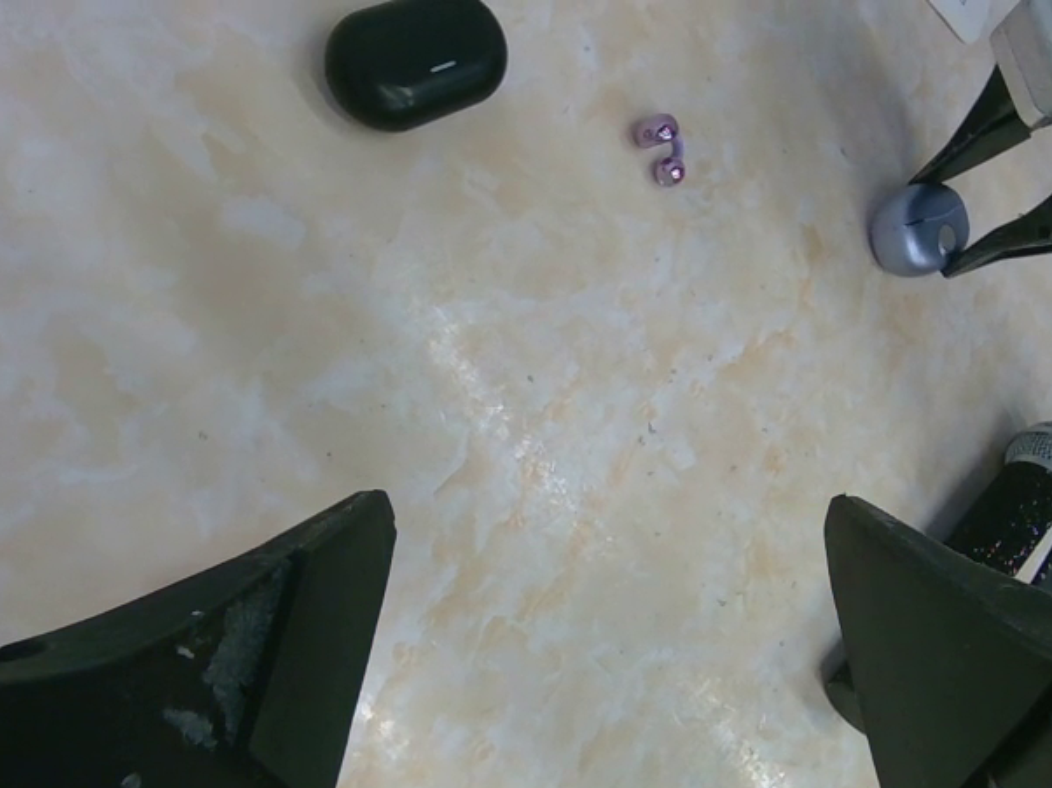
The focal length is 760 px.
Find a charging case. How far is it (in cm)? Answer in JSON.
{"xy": [418, 51], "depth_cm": 25.0}
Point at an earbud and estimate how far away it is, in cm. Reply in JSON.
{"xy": [654, 131], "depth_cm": 31.5}
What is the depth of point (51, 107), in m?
0.22
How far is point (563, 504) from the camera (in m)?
0.30
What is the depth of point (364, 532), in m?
0.13
